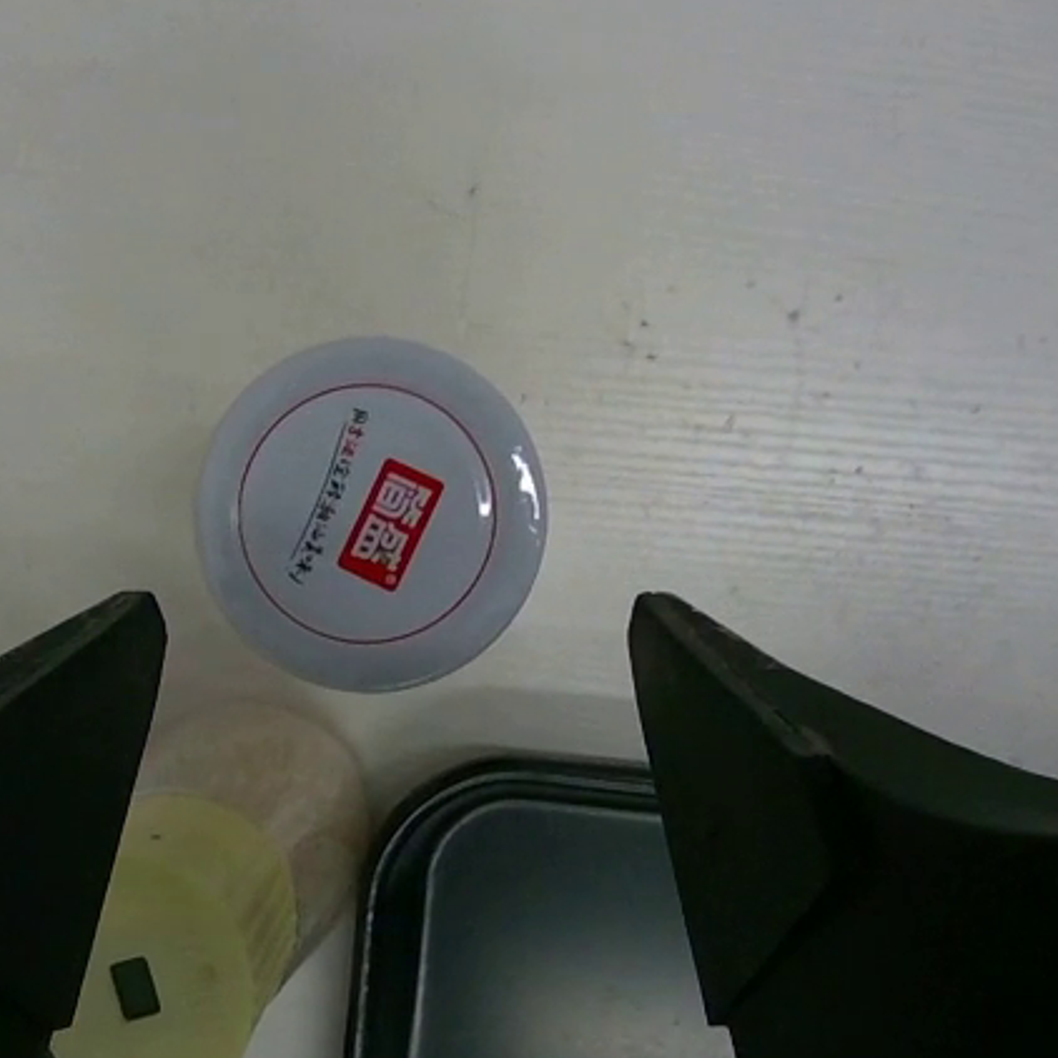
The span of the white-lidded jar near column 369, row 512 from edge to edge is 60 mm.
Along the camera's viewing axis, the pale jar near column 229, row 858 is 168 mm out.
